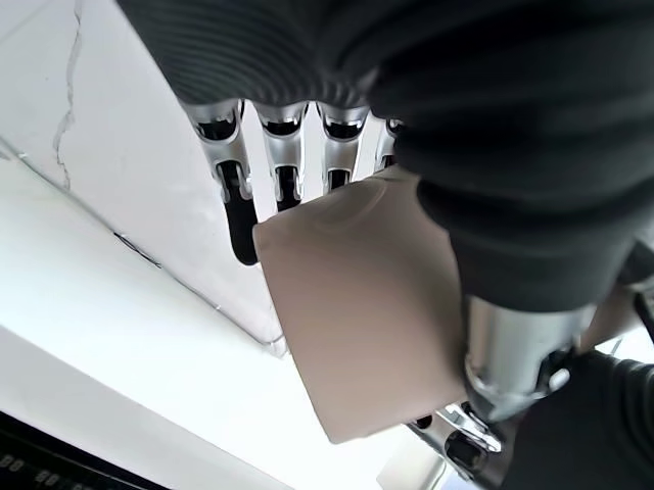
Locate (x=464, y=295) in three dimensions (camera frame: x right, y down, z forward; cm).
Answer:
(3.2, 0.8, 7.8)

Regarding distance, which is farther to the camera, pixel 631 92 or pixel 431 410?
pixel 431 410

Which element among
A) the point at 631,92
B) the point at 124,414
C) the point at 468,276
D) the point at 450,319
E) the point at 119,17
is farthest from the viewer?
the point at 119,17

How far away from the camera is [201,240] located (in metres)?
0.742

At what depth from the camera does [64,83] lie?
1.948ft

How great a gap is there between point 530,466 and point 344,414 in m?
0.085

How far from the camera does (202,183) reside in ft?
2.381

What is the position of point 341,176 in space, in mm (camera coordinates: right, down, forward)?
(4, -41, 149)

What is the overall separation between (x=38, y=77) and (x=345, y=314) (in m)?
0.806

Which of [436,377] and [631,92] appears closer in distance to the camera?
[631,92]

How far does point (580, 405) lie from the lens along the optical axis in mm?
119

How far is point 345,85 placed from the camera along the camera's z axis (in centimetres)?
6.5

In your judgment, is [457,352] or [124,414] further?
[124,414]

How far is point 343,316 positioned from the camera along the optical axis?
0.095 m

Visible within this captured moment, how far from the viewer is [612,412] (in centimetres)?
11.1

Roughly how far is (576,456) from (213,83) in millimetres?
169

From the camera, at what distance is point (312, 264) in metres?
0.097

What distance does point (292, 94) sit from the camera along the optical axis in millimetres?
77

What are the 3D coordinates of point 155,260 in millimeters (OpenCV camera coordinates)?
(-386, -7, 701)

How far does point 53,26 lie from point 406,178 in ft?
2.685

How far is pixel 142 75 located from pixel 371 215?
2.522ft

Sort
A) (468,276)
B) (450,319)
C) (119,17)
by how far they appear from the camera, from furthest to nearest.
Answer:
1. (119,17)
2. (450,319)
3. (468,276)

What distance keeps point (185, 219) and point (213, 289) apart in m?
0.173
